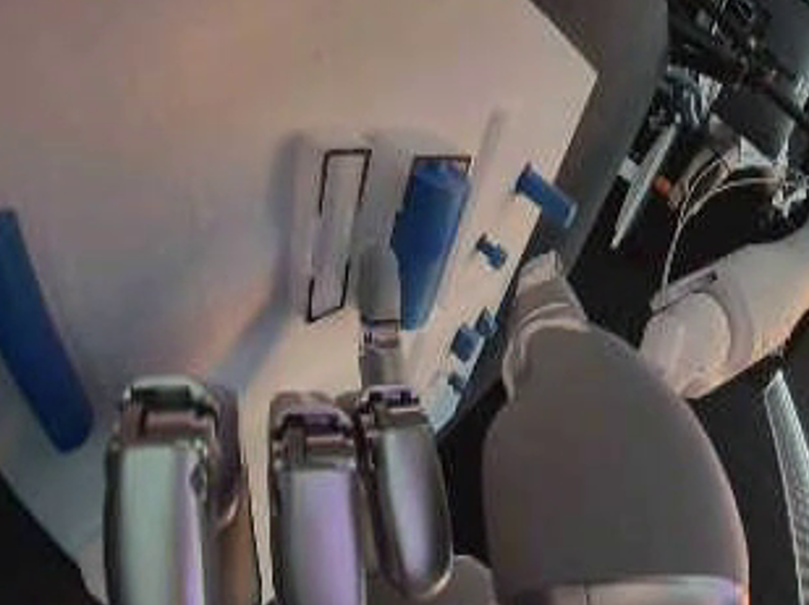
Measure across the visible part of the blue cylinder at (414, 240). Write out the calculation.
True span ≈ 2.3 cm
Edge pixels: (394, 235), (449, 251)
Span in the image = sqrt((449 - 394)^2 + (251 - 235)^2) = 57 px
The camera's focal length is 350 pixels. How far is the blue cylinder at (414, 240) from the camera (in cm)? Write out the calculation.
Depth = focal length * true span / span in the image = 350 * 2.3 / 57 = 14.1 cm
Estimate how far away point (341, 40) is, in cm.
8.9
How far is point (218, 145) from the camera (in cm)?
7.7
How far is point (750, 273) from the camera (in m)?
0.33
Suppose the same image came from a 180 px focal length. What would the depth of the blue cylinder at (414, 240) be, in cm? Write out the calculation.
Depth = focal length * true span / span in the image = 180 * 2.3 / 57 = 7.3 cm
